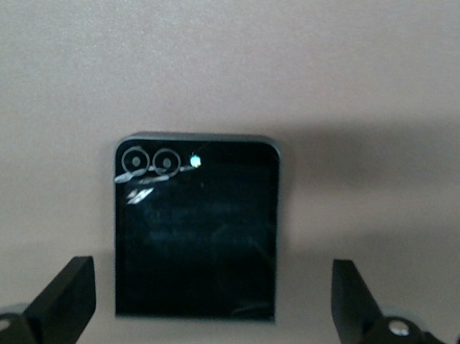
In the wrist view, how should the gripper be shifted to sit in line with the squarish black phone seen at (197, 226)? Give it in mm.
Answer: 10 mm left, then 11 mm up.
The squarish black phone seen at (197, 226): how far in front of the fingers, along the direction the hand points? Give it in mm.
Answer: Approximately 18 mm.
